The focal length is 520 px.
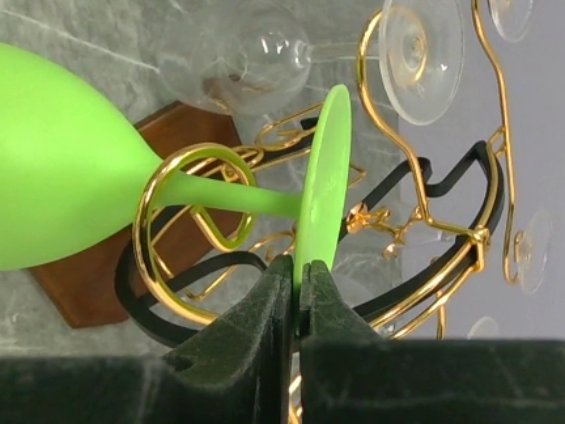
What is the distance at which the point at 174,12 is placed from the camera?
44.4cm

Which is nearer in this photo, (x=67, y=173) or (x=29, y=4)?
(x=67, y=173)

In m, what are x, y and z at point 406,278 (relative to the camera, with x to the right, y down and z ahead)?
(0.191, 0.102, 0.786)

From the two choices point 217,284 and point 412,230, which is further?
point 217,284

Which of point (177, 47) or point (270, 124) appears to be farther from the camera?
point (270, 124)

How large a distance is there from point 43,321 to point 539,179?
0.54m

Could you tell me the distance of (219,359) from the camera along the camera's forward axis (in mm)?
78

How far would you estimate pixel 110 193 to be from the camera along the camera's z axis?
0.17m

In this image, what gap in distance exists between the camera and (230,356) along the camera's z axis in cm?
7.9

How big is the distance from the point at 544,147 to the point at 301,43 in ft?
1.38

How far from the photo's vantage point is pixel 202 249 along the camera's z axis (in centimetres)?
49.0

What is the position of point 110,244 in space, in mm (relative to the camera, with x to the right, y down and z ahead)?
(-136, 25, 420)

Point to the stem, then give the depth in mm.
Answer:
(236, 203), 170 mm

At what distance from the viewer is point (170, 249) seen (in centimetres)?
45.2

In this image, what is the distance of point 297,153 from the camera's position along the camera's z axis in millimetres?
470

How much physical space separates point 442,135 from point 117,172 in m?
0.58

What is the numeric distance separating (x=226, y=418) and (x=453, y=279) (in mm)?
230

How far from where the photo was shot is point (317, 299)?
0.11 metres
